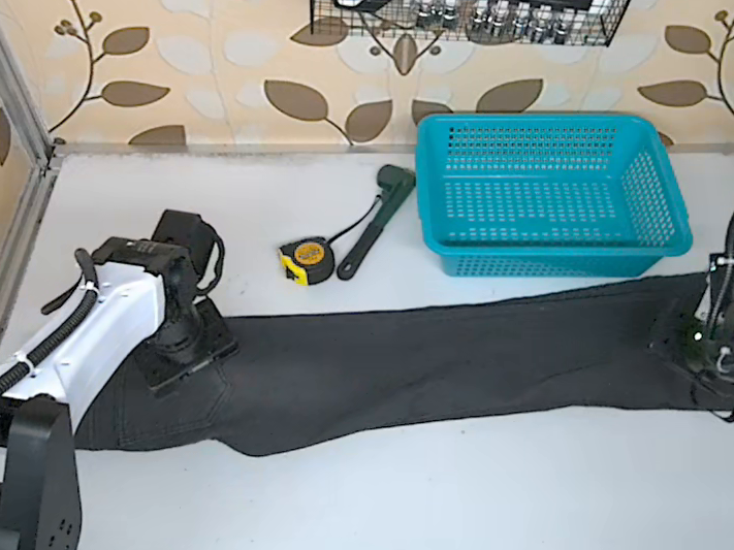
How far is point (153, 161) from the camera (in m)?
1.218
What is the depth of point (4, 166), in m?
1.174
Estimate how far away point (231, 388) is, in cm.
93.5
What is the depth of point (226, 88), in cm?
117.8
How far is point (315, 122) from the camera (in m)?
1.233
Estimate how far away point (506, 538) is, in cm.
84.7
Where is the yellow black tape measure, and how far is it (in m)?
(307, 262), 1.054 m
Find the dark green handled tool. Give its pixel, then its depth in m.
(394, 182), 1.169 m
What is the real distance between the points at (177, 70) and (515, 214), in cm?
55.4
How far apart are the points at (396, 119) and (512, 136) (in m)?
0.191
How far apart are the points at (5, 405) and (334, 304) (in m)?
0.618
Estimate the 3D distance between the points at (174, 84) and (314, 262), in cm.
36.5
